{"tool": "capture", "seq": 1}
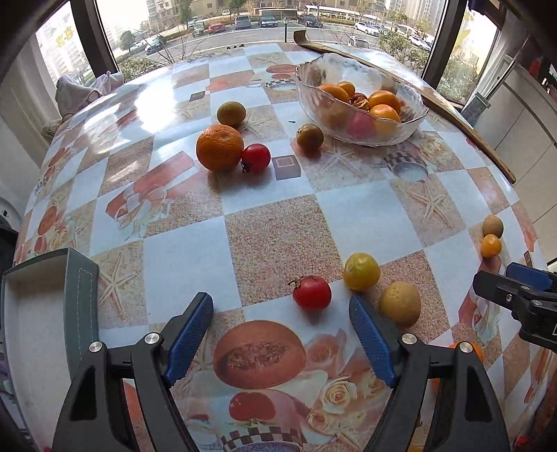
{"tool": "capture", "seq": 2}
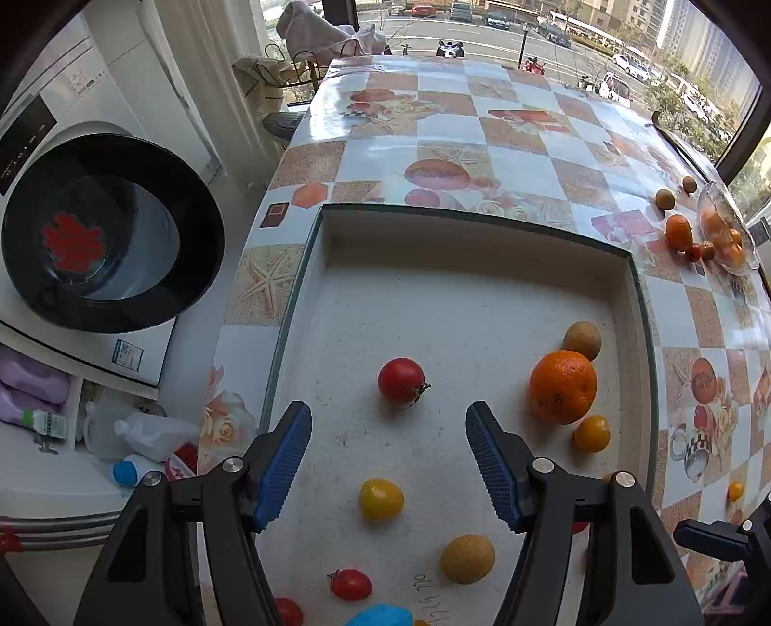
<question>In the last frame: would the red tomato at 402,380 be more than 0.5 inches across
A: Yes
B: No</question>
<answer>A: Yes</answer>
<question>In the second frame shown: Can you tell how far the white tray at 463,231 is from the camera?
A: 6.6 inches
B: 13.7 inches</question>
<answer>A: 6.6 inches</answer>
